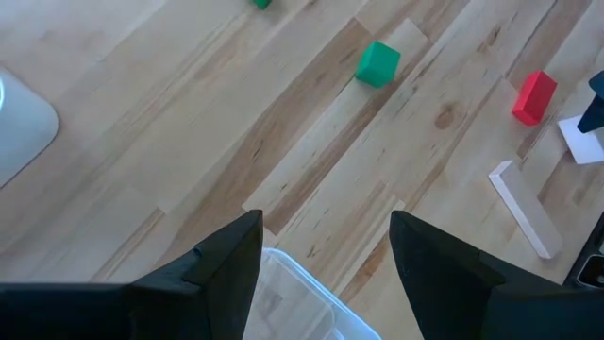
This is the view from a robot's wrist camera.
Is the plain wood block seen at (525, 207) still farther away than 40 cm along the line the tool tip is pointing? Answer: No.
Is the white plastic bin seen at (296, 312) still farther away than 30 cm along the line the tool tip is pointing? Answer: No.
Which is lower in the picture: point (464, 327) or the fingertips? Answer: Point (464, 327) is lower in the picture.
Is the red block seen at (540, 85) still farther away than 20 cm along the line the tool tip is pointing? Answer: Yes.
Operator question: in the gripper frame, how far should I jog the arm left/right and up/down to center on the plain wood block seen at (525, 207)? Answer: You'd move 9.7 in to the right and 4.0 in down.
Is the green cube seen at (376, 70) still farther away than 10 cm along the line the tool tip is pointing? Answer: Yes.
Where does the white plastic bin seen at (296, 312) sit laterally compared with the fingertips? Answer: Around 0.7 in to the left.
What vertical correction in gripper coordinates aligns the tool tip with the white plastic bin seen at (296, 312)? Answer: Go 6.8 in down.
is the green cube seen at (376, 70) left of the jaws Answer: No.
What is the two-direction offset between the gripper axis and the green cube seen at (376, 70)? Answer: The in-plane displacement from the gripper axis to the green cube seen at (376, 70) amounts to 2.4 in to the right and 1.9 in up.
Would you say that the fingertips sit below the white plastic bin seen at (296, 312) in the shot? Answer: No.
